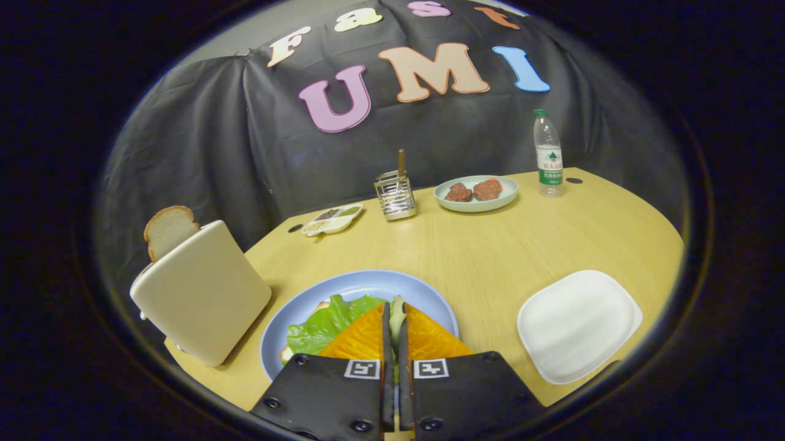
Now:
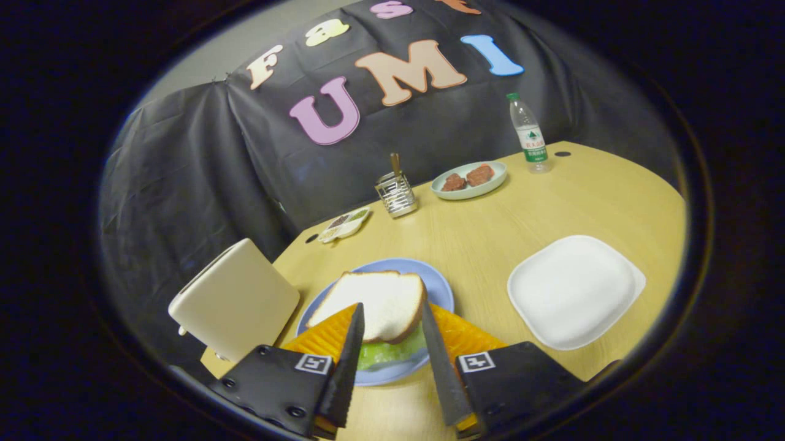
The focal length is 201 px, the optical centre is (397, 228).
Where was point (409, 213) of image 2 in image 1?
[407, 218]
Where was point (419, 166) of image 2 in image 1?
[422, 170]
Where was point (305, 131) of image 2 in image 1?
[310, 115]
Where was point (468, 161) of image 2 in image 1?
[475, 172]
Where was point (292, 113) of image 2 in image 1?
[301, 95]
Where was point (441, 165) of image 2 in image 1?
[442, 173]
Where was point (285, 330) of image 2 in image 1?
[250, 331]
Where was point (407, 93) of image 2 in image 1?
[425, 92]
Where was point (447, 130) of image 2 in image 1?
[459, 136]
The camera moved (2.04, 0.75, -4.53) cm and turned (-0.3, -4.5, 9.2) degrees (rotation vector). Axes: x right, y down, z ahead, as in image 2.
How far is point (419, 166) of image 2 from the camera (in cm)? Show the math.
In image 1: (422, 170)
Lens distortion: too large to triangulate
Estimated depth ≈ 78.1 cm
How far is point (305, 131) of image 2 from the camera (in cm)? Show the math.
In image 1: (310, 115)
Lens distortion: too large to triangulate
Estimated depth ≈ 75.1 cm
